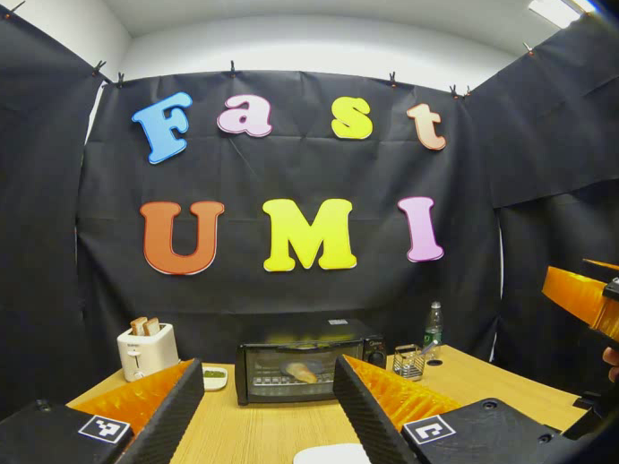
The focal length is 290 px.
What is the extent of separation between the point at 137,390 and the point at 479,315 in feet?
4.258

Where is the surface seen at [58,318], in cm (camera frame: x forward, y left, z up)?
(63.4, 82.1, -33.0)

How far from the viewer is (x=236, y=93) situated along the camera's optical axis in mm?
1068

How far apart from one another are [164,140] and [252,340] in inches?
35.87

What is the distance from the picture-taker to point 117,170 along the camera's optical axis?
2.956ft

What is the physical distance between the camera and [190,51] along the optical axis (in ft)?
4.130

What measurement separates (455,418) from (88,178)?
1223 millimetres

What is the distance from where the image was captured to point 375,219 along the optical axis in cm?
107.3

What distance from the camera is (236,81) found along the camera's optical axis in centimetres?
107.7

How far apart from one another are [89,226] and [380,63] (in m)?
1.609

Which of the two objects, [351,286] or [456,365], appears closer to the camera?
[456,365]

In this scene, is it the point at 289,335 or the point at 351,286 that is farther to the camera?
the point at 351,286

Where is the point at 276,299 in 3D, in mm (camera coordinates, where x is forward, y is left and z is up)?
(953, 110, -264)

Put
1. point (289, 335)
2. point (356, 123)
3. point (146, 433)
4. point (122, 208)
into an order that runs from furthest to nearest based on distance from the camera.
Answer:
point (356, 123) → point (122, 208) → point (289, 335) → point (146, 433)

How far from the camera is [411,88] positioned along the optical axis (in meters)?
1.176

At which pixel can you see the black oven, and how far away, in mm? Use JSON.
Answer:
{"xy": [307, 363], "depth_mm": 561}

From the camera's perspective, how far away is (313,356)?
565 millimetres

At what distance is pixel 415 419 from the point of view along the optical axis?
3.01 inches
